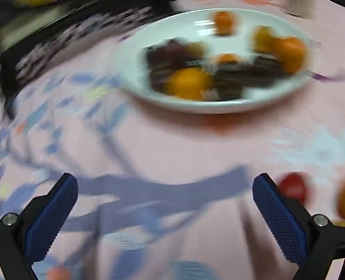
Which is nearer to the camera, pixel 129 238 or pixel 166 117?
pixel 129 238

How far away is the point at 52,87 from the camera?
308 mm

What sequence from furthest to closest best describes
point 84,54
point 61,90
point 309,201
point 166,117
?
point 84,54 → point 61,90 → point 166,117 → point 309,201

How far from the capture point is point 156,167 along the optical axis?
0.183 m

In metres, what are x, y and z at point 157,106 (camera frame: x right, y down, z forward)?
(-0.016, -0.036, 0.230)

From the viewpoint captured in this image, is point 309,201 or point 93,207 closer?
point 309,201

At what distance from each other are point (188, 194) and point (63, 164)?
0.133 m

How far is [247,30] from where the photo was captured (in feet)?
0.978

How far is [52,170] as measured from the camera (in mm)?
202

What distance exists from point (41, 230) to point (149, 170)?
0.117 m

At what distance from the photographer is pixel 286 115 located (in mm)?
190

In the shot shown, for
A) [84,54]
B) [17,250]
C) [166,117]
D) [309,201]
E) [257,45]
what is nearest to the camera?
[17,250]

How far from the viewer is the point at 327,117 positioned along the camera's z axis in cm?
17.7

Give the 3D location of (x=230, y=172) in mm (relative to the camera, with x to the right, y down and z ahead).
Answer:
(47, 27, 168)

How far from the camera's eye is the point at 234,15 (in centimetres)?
28.5

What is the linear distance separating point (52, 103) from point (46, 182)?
0.140m

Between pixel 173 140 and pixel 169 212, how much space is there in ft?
0.225

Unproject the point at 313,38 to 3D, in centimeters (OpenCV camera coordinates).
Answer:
(23.6, -15.8, 27.0)

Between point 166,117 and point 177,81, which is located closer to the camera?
point 177,81

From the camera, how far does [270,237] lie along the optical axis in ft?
0.422

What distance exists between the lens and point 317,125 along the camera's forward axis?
175 millimetres

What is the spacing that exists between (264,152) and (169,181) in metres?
0.083

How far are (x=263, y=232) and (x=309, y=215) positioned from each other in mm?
66
